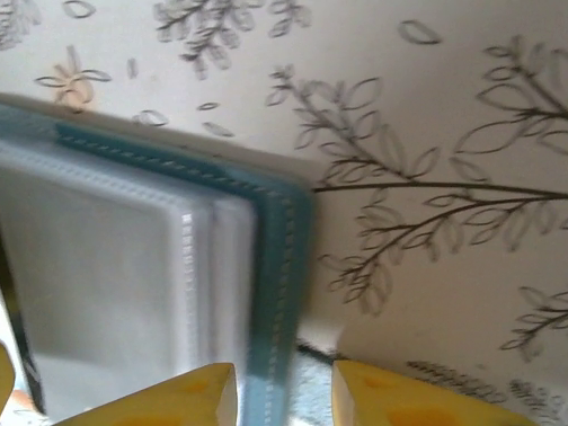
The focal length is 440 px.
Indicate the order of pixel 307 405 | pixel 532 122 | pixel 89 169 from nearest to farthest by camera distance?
pixel 532 122, pixel 89 169, pixel 307 405

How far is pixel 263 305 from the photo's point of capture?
3.43 inches

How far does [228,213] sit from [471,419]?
0.050 metres

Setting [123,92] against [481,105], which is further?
[123,92]

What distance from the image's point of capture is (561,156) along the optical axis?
0.199 ft

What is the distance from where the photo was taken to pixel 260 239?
0.264 feet

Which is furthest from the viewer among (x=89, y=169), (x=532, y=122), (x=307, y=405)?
(x=307, y=405)

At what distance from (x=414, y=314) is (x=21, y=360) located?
110 millimetres

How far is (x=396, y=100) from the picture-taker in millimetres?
66

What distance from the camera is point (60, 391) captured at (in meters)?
0.122

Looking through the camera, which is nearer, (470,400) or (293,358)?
(470,400)

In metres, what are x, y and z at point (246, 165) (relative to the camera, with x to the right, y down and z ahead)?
(-0.007, -0.009, 0.081)

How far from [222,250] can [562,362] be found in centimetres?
6.2

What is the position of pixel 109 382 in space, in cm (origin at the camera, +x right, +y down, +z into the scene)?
(-4.4, 4.3, 11.0)

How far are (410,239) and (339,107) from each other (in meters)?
0.025

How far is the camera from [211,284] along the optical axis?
84 mm

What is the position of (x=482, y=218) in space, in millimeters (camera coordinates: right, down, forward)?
(31, 1, 69)

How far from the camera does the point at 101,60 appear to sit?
0.083 metres

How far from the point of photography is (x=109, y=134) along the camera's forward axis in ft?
0.293

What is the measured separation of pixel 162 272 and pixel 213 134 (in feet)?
0.093

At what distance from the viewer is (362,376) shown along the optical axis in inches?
3.21
